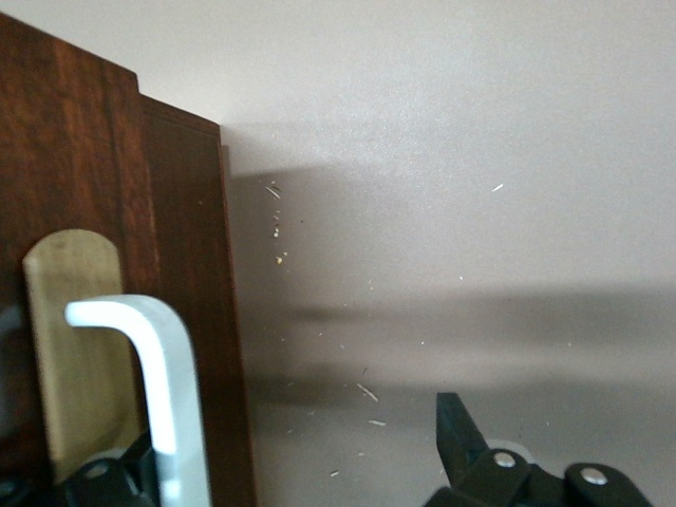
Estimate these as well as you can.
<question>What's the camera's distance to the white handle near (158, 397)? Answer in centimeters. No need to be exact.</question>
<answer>~12 cm</answer>
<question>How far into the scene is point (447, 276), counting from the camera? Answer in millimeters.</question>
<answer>~243 mm</answer>
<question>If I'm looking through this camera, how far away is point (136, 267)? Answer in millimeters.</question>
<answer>~160 mm</answer>
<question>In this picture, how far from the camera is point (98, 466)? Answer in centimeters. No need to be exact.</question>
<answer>~11 cm</answer>
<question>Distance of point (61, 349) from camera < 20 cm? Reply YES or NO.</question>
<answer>YES</answer>
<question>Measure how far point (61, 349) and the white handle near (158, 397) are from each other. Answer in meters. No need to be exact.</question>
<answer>~0.04 m</answer>
